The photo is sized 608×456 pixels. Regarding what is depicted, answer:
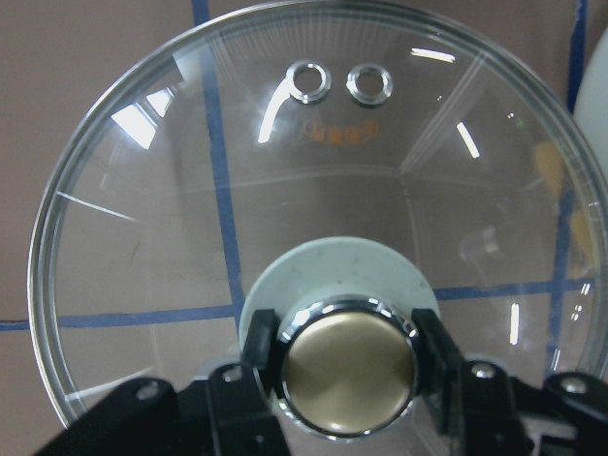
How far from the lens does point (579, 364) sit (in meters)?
0.21

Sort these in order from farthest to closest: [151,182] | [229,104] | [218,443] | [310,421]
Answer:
[151,182] > [229,104] > [310,421] > [218,443]

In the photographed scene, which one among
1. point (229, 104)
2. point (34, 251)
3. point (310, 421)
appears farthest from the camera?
point (229, 104)

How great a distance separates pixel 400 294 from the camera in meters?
0.15

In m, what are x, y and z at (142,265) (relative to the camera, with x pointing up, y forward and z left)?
(-0.028, 0.338, 0.120)

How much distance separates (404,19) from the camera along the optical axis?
0.636 ft

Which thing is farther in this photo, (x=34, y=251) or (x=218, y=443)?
(x=34, y=251)

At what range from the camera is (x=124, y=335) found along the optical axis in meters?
0.35

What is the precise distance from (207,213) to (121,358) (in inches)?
5.16

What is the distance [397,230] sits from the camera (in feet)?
1.08

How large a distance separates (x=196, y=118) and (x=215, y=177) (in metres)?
0.04

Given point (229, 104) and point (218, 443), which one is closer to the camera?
point (218, 443)

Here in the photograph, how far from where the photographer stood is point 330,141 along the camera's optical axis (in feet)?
1.02

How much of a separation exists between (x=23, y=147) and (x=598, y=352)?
36.6 cm

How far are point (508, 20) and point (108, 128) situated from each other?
258 mm

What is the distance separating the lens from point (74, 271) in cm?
33.6

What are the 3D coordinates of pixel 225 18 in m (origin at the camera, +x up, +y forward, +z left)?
(0.087, 0.188, 0.032)

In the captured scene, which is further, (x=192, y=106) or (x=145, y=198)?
(x=145, y=198)

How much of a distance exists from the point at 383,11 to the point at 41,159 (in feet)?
0.83

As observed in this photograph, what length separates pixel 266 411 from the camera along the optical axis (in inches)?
3.43

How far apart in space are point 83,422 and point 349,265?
90 mm

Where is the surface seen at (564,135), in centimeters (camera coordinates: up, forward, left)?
(4.2, 20.0, -11.7)

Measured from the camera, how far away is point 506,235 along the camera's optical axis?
33.6cm
